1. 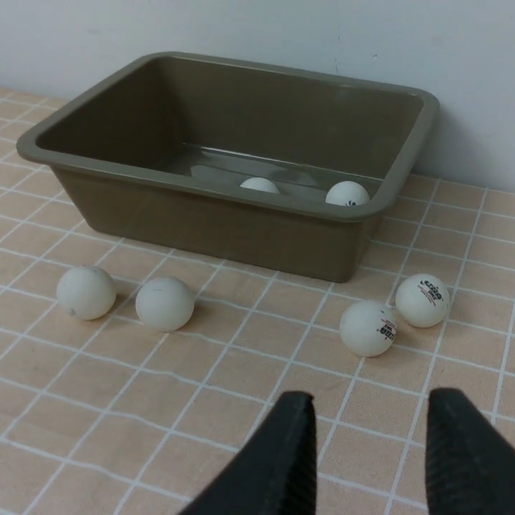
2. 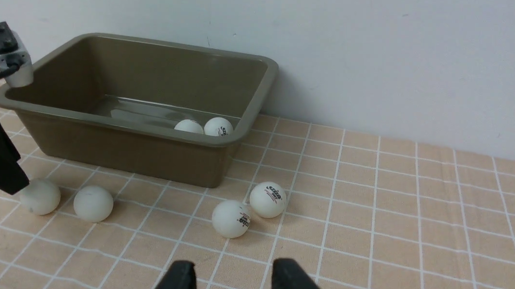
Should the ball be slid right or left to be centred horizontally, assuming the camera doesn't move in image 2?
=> right
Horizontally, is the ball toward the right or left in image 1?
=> right
